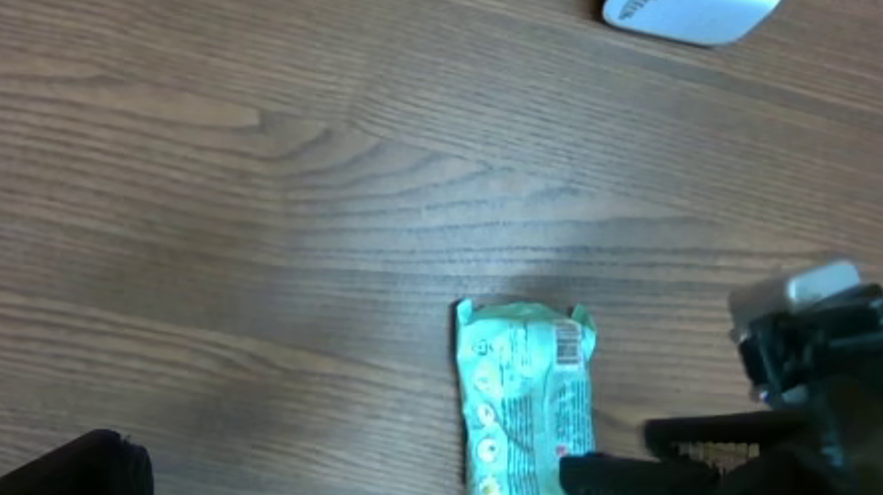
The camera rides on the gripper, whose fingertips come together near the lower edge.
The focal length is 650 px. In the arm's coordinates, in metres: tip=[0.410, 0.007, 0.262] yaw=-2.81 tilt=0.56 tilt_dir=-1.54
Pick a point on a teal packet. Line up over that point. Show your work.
Teal packet: pixel (526, 348)
Where the gripper would land: (355, 338)
Gap right in the image ≈ 0.092 m
Gap up in the image ≈ -0.005 m
Image right, in the arm's axes = (cos(yaw), sin(yaw)) = (cos(-2.81), sin(-2.81)) = (-0.946, -0.326)
Image up, in the arm's axes = (-sin(yaw), cos(yaw)) = (0.326, -0.946)
Move = gap right · image right + gap up · image up = 0.092 · (-0.946, -0.326) + (-0.005) · (0.326, -0.946) = (-0.089, -0.025) m
New position = tip + move = (0.410, 0.007) + (-0.089, -0.025) = (0.321, -0.018) m
Length of the move = √((-0.089)² + (-0.025)²) = 0.092 m
Lined up to begin with (within 0.02 m)? 0.092 ≥ 0.02, so no
